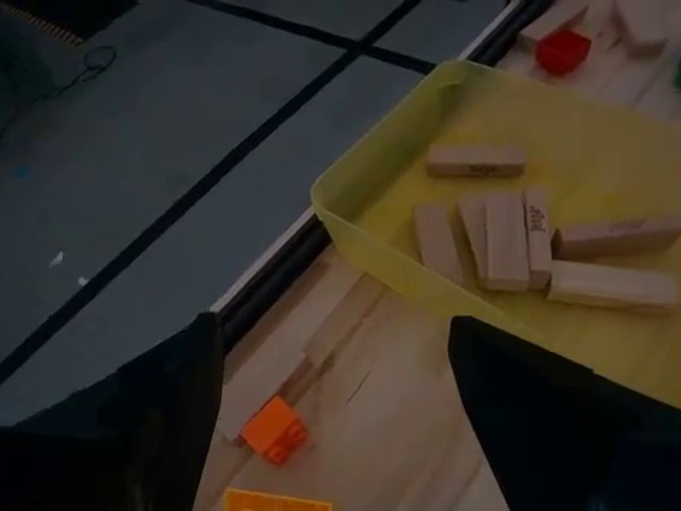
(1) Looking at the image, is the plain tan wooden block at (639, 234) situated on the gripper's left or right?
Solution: The answer is right.
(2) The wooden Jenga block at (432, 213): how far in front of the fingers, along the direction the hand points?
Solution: 24.8 cm or so.
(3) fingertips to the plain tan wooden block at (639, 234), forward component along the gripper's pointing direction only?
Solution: Approx. 19.2 cm.
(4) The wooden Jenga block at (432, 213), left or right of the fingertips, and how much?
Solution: 8.7 cm right, more or less.
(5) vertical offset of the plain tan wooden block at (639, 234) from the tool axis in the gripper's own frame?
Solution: It's 3.2 cm down in the gripper's frame.
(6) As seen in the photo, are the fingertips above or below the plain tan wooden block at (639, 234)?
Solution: In the photo, the fingertips are below the plain tan wooden block at (639, 234).
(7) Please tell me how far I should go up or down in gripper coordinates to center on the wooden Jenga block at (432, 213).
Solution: It's 3.2 cm down in the gripper's frame.
